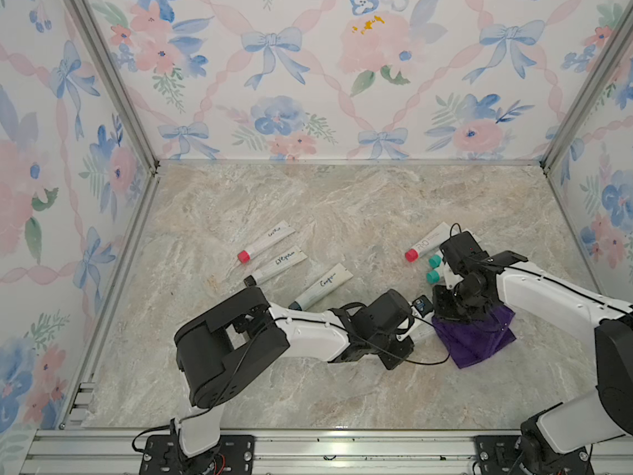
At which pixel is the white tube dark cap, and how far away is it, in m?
(288, 259), 1.013 m
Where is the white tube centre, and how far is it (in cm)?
(339, 276), 98.9 cm
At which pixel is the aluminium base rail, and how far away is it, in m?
(437, 467), 0.756 m
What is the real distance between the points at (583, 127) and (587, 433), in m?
0.828
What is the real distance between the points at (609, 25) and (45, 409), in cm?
144.3
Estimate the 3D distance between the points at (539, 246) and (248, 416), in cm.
79.4
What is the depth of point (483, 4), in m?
0.912
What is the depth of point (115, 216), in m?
1.084
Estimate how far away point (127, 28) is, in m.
0.948
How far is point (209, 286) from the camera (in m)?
0.985
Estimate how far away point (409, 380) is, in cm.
84.7
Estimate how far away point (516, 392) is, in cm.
83.4
